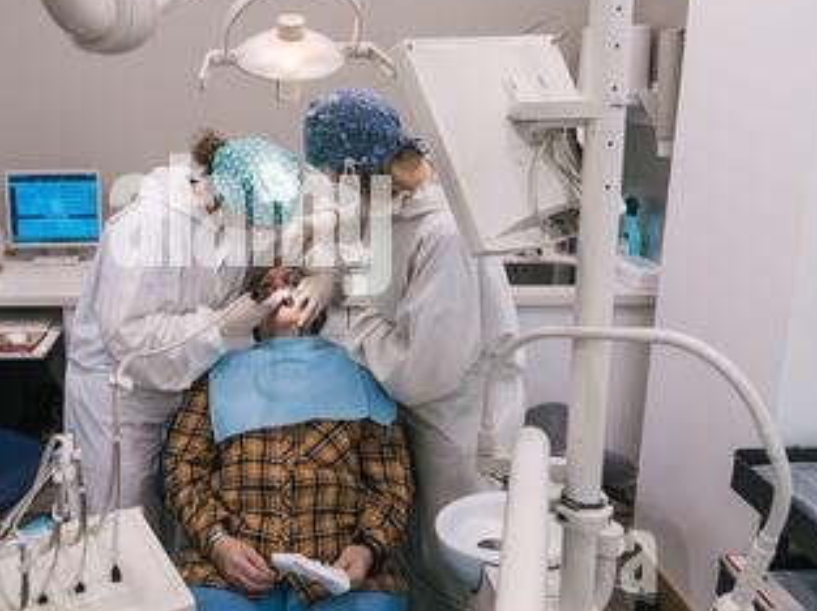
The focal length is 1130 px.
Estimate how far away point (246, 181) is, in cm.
250.5
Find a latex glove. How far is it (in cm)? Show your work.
Position in the image: (249, 314)
Edge pixels: (223, 332), (291, 291)
Apparent size = √((291 − 223)² + (332 − 291)²) = 79 px
Real size ≈ 17.7 cm
Distance from the camera = focal length × real size / apparent size = 1130 × 17.7 / 79 = 253.2 cm
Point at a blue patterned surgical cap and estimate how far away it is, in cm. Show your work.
Position in the image: (353, 134)
Edge pixels: (304, 131), (424, 144)
Apparent size = √((424 − 304)² + (144 − 131)²) = 121 px
Real size ≈ 25.4 cm
Distance from the camera = focal length × real size / apparent size = 1130 × 25.4 / 121 = 237.2 cm
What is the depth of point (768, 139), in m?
2.65
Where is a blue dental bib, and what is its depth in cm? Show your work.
Position in the image: (293, 387)
Edge pixels: (210, 390), (379, 385)
Apparent size = √((379 − 210)² + (390 − 385)²) = 169 px
Real size ≈ 37.1 cm
Distance from the camera = focal length × real size / apparent size = 1130 × 37.1 / 169 = 248.1 cm
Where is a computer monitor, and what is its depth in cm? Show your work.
Position in the image: (53, 210)
Edge pixels: (6, 207), (100, 212)
Apparent size = √((100 − 6)² + (212 − 207)²) = 94 px
Real size ≈ 35.5 cm
Distance from the camera = focal length × real size / apparent size = 1130 × 35.5 / 94 = 426.8 cm
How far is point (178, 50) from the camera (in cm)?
427.5
